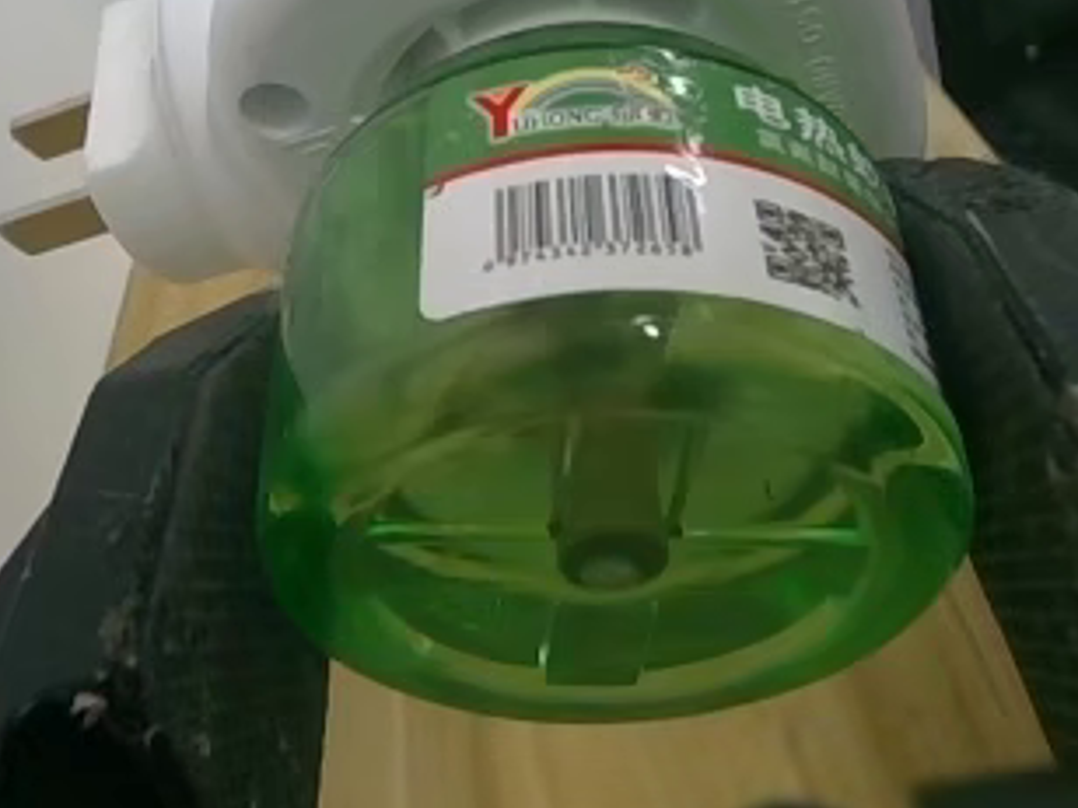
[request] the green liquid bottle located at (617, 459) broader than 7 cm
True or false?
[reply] false
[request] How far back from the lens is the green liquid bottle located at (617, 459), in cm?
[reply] 7.6
